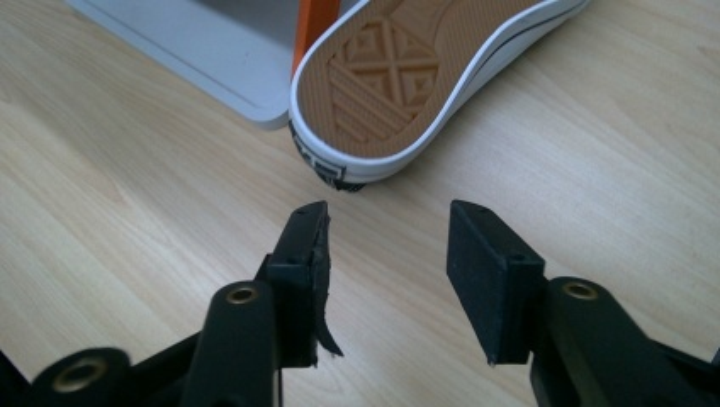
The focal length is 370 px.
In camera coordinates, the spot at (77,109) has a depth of 28 cm.
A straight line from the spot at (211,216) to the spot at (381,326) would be 13 cm long.
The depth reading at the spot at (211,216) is 24 cm.
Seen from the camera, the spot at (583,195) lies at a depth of 21 cm.
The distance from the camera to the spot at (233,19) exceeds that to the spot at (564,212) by 5 cm.
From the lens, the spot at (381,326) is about 21 cm away.
